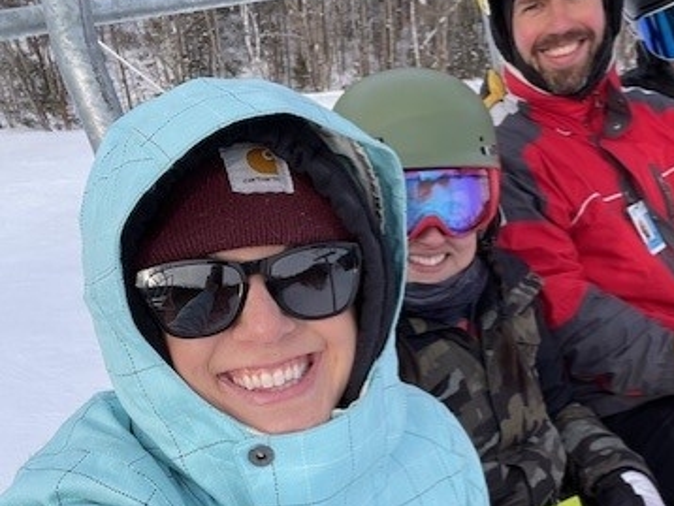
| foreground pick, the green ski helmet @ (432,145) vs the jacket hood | jacket hood |
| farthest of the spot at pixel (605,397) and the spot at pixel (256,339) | spot at pixel (605,397) |
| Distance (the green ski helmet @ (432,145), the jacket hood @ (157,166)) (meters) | 0.5 |
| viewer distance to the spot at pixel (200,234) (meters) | 1.2 |
